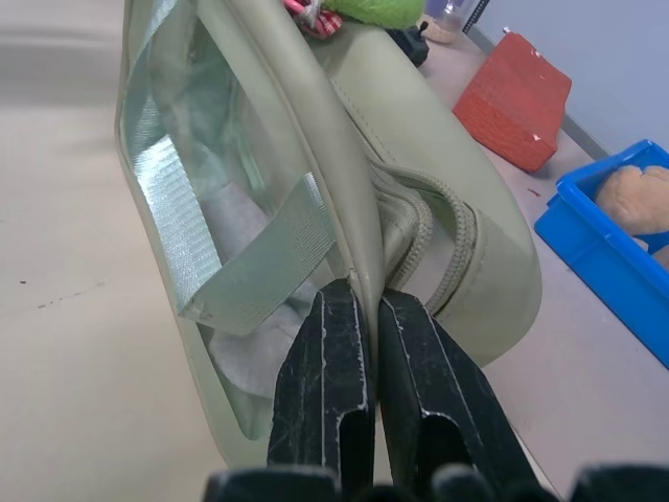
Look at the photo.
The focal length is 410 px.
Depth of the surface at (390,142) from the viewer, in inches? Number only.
5.2
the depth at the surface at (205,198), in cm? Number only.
19.3
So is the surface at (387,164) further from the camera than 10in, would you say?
No.
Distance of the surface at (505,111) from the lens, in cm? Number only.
45.6
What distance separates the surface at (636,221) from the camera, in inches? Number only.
16.4
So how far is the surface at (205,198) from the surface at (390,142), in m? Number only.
0.099
